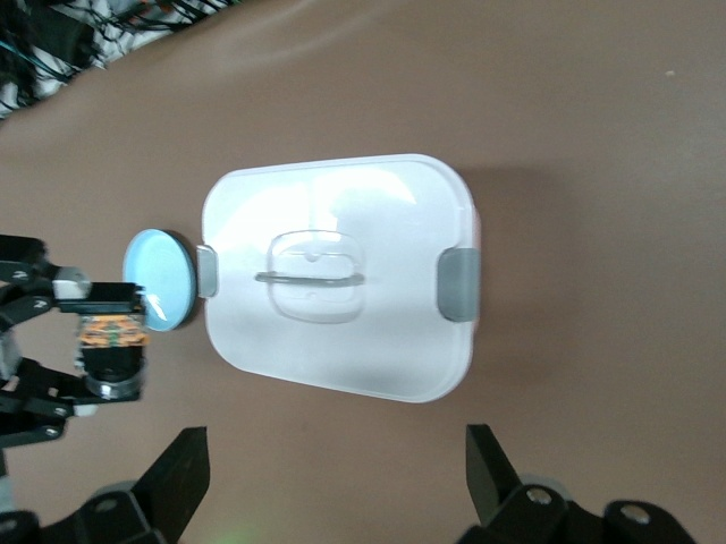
Operator: Is it the case that the held switch at [111, 334] lies farther from the camera than the surface at [657, 209]?
Robot: No.
Operator: What distance is the surface at [542, 217] from the camera at in inches? A rough figure will do. Spell it out.
Robot: Twenty inches.
Operator: What's the distance to the surface at [368, 294] from the camera position in inches? A rough figure will do. Spell it out.
Robot: Seventeen inches.
